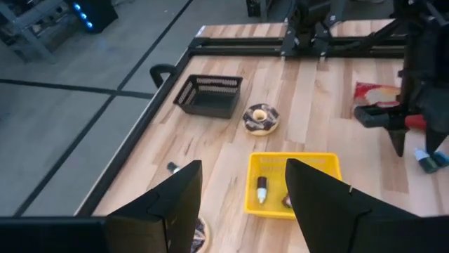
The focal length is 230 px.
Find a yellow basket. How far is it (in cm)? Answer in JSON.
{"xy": [267, 161], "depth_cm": 43.7}
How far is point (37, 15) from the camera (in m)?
3.186
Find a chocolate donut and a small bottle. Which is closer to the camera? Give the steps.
Chocolate donut: at (261, 116), depth: about 52.4 cm
Small bottle: at (261, 179), depth: about 43.5 cm
Compare the depths: 43.5 < 52.4
Closer to the camera: small bottle
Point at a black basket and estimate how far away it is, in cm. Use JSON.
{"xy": [208, 95], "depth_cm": 63.7}
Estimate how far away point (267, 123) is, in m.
0.502
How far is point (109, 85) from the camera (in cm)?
244.6
